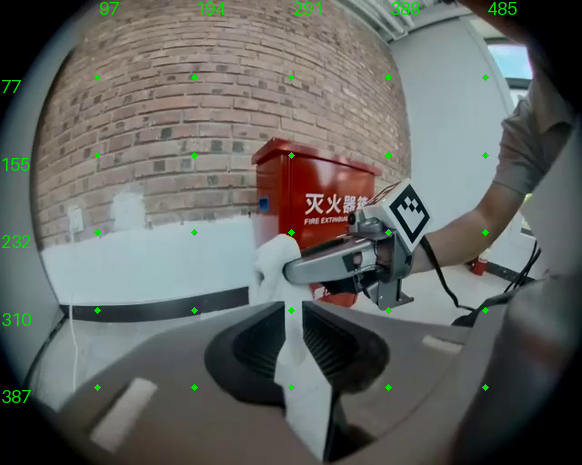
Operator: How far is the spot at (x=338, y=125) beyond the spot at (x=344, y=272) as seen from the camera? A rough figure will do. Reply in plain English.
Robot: I'd say 45 cm.
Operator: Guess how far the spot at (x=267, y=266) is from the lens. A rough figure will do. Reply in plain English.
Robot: Somewhere near 13 cm.
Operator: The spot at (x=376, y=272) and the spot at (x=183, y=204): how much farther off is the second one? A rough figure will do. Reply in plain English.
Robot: Depth difference is 25 cm.
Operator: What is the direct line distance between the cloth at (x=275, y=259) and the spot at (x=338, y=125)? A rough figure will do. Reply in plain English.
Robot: ~79 cm
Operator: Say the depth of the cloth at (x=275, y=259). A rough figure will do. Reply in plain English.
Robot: 14 cm, roughly.
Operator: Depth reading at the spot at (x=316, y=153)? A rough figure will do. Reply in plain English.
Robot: About 26 cm.
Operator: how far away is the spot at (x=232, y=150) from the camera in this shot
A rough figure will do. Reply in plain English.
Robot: 42 cm, roughly.
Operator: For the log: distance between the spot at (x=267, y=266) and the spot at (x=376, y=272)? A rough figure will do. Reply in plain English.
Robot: Straight line: 12 cm.
